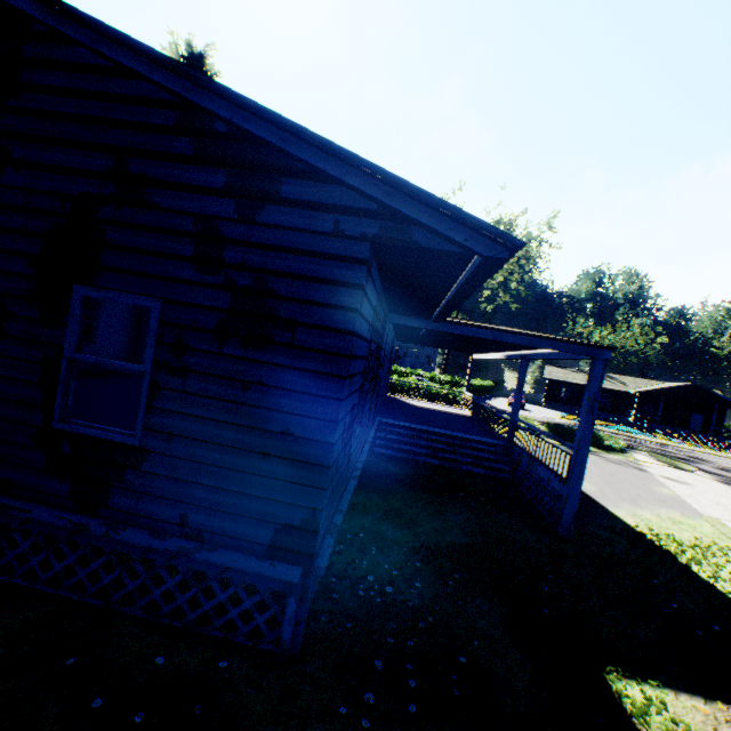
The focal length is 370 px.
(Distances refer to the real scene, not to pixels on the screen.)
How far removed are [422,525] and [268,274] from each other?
6120mm

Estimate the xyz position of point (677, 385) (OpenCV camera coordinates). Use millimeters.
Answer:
(36832, 2357, 43094)

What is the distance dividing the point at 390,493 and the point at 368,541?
256 centimetres

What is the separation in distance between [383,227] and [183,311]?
2.27 m

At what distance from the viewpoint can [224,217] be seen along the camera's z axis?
12.5 feet

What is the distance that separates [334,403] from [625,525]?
33.5 ft

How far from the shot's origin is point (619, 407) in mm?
50094

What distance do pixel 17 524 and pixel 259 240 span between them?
4.28 meters

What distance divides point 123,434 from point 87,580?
1760mm

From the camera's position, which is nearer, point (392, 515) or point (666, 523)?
point (392, 515)

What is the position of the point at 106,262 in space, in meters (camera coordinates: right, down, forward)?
(-2.79, -1.12, 3.95)

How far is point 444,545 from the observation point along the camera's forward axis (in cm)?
693

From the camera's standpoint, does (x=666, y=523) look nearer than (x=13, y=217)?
No

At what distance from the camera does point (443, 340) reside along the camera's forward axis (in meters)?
15.7

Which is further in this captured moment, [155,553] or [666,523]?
[666,523]

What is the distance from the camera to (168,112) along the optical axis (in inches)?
152

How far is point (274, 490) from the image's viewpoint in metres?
3.81

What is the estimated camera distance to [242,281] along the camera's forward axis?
3803 millimetres

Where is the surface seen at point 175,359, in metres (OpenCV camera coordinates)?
(-2.02, -0.07, 3.89)

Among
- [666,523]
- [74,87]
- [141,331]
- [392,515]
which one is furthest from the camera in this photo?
[141,331]

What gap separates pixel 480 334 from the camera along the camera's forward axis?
27.5 feet

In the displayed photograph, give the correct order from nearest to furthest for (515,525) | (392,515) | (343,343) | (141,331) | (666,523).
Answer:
(343,343) < (392,515) < (515,525) < (666,523) < (141,331)

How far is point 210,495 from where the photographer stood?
12.7ft
